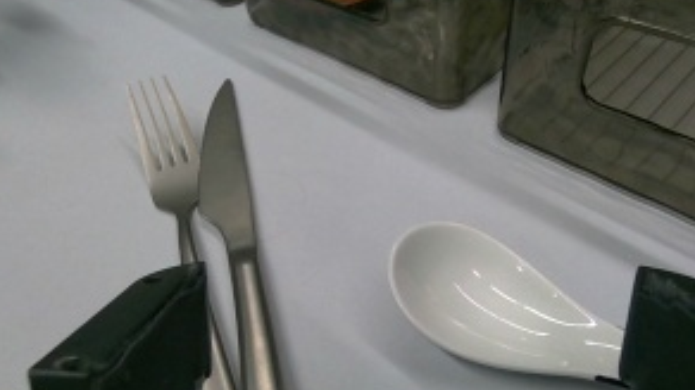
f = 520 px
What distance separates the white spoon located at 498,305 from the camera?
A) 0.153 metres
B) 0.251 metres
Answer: A
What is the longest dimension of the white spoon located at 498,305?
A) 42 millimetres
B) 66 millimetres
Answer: B
